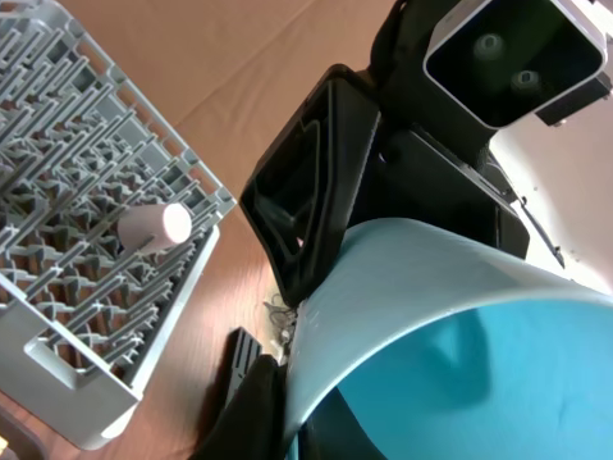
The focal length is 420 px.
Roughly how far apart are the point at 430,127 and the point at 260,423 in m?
0.140

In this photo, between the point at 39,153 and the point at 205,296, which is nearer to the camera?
the point at 39,153

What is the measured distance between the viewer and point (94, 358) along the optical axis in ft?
1.204

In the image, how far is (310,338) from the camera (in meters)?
0.080

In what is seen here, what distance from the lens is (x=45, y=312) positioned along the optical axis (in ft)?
1.446

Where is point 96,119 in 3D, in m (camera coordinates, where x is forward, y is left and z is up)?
(0.704, 0.365, 0.192)

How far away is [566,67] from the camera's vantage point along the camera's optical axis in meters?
0.137

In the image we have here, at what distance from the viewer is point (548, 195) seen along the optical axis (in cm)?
385.3

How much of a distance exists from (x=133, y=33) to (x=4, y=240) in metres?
0.622

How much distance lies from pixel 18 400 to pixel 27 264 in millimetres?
155

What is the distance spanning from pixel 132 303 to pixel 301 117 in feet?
1.580

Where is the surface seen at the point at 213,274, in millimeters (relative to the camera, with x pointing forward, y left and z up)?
(790, 180, -86)

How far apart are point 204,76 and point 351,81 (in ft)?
2.640

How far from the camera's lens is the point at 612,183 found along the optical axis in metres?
3.786

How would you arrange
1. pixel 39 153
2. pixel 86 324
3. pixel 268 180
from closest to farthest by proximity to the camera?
1. pixel 268 180
2. pixel 86 324
3. pixel 39 153

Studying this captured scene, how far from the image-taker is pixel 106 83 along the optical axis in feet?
2.257

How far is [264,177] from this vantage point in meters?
0.164

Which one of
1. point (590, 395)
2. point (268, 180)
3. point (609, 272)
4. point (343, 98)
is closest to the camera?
point (590, 395)

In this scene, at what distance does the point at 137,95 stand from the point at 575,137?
3938 mm

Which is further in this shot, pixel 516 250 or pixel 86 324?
pixel 86 324

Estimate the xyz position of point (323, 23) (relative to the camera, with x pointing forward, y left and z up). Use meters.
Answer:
(0.828, -0.032, 0.412)

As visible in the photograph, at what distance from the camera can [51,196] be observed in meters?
0.542

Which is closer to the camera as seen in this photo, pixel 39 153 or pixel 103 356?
pixel 103 356
